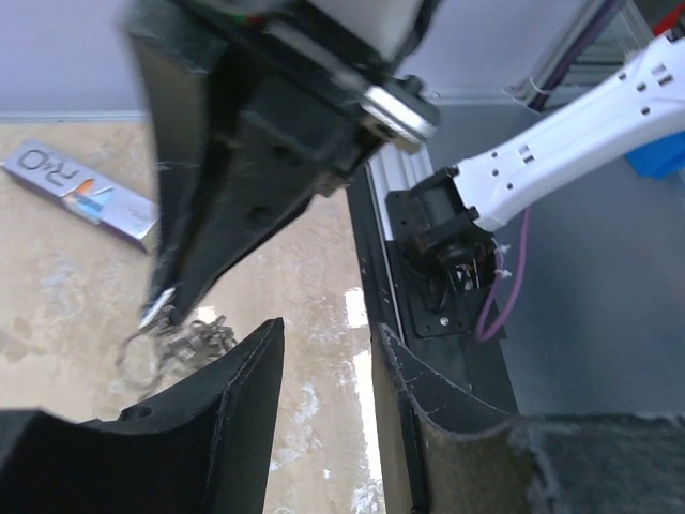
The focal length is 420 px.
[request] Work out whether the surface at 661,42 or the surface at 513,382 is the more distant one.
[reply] The farther one is the surface at 513,382.
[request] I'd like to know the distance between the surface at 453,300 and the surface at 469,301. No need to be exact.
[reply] Close to 23mm.
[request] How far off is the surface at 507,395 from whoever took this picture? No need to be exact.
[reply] Approximately 476mm.
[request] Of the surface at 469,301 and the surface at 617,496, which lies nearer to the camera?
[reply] The surface at 617,496 is in front.
